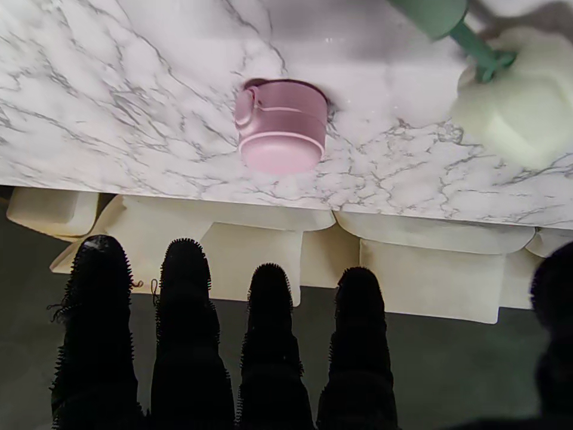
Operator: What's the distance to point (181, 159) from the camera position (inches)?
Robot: I'd say 14 inches.
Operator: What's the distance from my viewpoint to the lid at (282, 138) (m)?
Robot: It's 0.22 meters away.
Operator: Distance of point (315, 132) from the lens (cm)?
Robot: Roughly 22 centimeters from the viewpoint.
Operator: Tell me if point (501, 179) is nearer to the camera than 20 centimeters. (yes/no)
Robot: no
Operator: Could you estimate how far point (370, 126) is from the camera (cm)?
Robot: I'd say 28 centimeters.
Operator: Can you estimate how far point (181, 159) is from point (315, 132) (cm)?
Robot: The distance is about 19 centimeters.
